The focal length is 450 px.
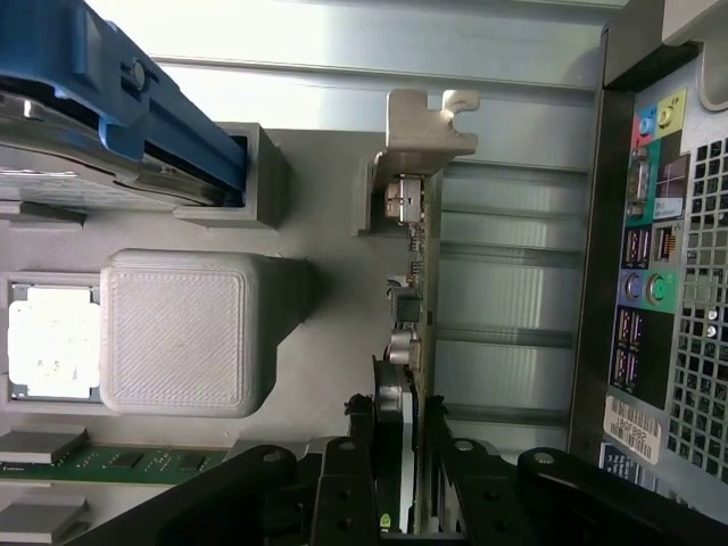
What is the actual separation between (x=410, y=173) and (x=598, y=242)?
0.373ft

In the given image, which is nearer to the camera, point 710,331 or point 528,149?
point 710,331

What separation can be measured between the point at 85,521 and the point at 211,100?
215 millimetres

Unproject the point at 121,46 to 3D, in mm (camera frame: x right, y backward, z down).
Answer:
(-44, -80, -42)

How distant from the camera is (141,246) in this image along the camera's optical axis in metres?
0.211

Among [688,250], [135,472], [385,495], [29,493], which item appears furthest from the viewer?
[29,493]

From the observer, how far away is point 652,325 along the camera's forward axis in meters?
0.176

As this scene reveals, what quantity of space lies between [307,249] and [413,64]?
102 mm

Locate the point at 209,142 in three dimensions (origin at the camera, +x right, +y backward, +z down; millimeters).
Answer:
(-45, -133, -40)

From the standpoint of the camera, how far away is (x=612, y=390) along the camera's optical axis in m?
0.199

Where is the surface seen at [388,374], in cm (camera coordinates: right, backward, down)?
(0.8, -14.8, 3.2)

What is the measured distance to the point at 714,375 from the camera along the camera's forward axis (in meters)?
0.144

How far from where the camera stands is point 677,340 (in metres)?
0.162

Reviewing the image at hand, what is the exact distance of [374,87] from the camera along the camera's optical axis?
0.702 ft

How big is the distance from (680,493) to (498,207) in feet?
0.436

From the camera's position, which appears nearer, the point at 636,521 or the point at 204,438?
the point at 636,521

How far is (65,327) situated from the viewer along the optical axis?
0.197 metres

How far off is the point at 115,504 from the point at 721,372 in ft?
0.858

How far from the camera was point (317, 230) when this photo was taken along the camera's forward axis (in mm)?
212

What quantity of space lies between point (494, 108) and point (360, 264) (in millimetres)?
98

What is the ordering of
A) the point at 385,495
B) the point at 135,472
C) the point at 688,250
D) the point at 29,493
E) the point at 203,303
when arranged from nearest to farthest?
the point at 203,303 → the point at 385,495 → the point at 688,250 → the point at 135,472 → the point at 29,493

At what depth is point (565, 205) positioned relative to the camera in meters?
0.214

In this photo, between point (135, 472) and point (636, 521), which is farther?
point (135, 472)
